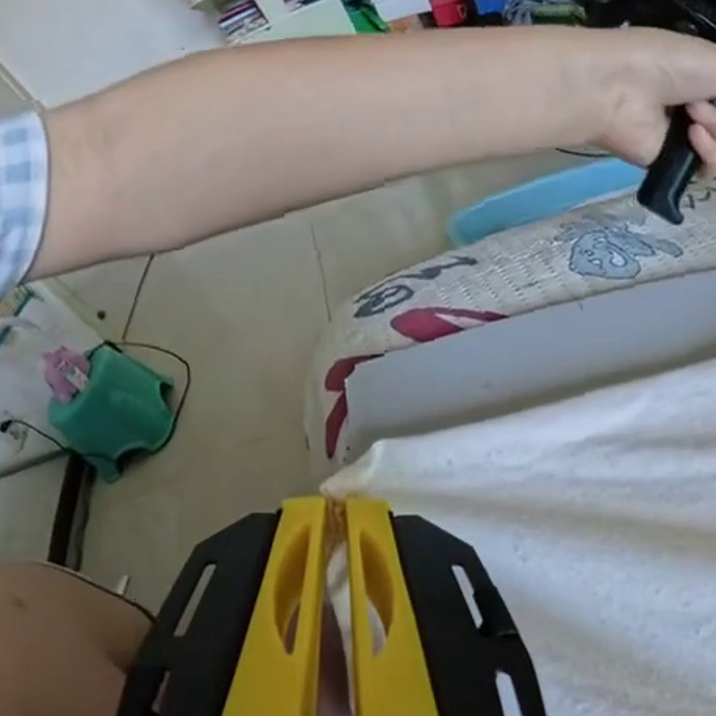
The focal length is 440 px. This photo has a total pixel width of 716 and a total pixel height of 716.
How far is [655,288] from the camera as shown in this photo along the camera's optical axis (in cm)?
27.0

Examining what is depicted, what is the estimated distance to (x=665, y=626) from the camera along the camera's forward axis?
13.3 centimetres

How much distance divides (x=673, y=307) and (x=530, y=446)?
149mm

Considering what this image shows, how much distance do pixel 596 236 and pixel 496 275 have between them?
9.3 centimetres

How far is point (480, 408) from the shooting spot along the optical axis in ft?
0.823

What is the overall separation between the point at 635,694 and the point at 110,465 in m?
1.552

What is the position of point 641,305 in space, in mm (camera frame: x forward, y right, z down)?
(263, 181, -46)

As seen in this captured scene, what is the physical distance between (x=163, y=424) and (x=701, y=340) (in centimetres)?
144.5

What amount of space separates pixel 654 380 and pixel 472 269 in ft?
0.543

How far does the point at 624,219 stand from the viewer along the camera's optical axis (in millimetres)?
335

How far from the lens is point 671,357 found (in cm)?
22.7

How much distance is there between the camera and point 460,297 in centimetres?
32.5

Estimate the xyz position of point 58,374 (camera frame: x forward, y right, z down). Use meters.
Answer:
(1.311, -0.994, -0.014)

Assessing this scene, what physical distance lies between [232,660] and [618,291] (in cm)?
31.0

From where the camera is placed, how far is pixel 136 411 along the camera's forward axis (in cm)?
131.6

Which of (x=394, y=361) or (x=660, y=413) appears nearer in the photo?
(x=660, y=413)

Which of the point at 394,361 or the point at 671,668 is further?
the point at 394,361

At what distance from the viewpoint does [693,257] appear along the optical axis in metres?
0.281

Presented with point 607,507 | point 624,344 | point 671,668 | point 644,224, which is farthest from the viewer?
point 644,224

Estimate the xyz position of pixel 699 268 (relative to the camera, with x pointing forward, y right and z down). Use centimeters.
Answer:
(27.2, 23.9, -8.4)

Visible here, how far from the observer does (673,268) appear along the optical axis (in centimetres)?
28.0

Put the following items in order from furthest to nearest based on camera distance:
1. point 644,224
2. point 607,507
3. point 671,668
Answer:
1. point 644,224
2. point 607,507
3. point 671,668

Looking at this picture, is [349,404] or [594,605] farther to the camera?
[349,404]
